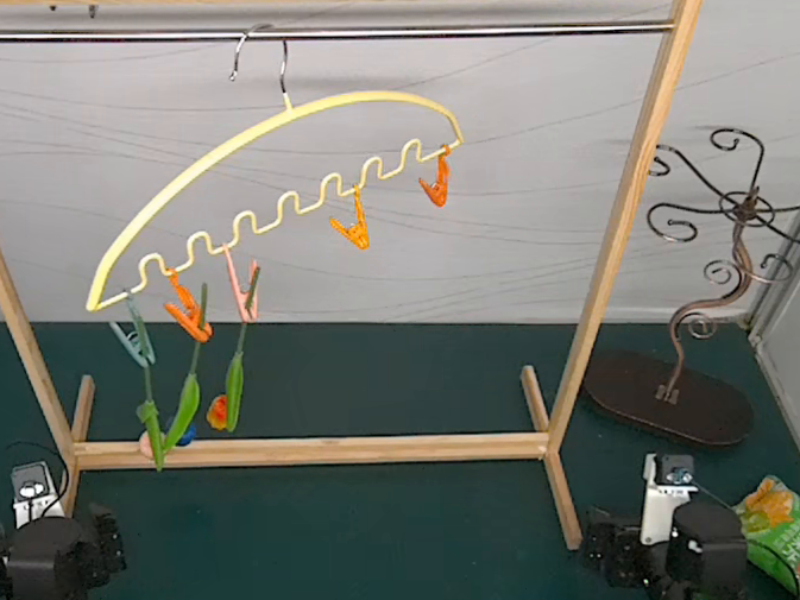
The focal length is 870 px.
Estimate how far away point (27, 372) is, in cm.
93.3
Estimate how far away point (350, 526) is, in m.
1.025
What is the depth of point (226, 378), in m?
0.952
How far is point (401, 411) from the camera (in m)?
1.147
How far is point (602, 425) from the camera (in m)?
1.138
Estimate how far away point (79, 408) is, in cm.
112.1
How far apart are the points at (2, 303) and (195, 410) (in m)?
0.223
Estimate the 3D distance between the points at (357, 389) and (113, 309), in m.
0.476
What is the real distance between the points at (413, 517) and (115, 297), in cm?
46.1
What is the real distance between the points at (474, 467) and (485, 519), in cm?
7.2
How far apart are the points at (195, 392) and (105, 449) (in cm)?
18.4
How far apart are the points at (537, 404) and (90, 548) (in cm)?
59.6
